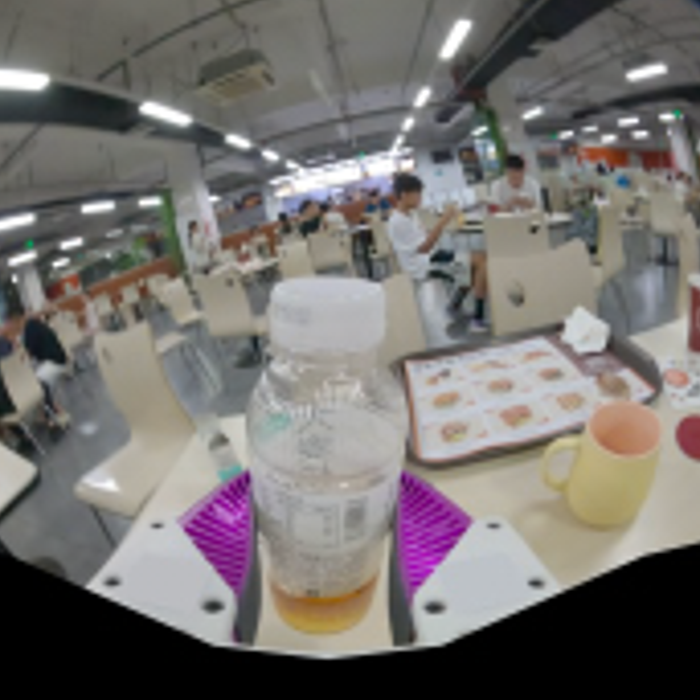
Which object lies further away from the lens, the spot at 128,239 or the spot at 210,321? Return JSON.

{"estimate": "spot at 128,239"}

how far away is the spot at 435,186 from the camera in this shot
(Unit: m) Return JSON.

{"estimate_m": 7.23}

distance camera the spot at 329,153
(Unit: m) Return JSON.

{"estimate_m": 7.16}

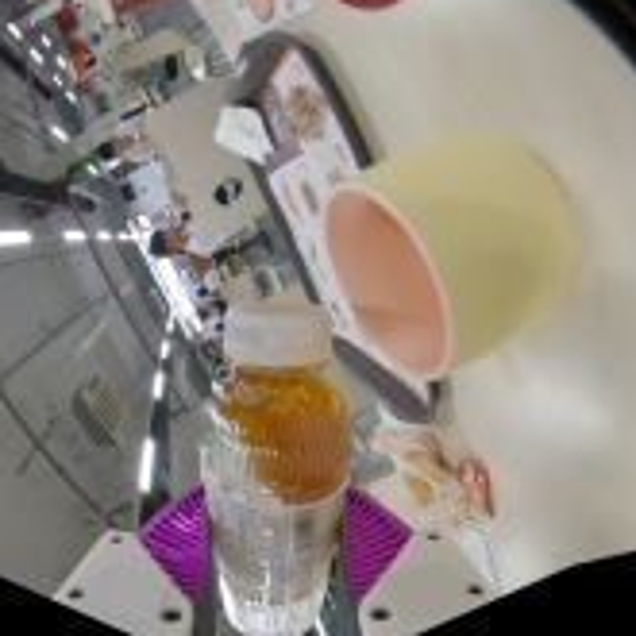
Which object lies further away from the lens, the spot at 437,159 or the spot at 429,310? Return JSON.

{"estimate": "spot at 429,310"}

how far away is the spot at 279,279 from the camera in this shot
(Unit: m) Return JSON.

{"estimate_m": 2.85}

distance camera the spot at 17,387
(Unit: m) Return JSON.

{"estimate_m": 2.85}

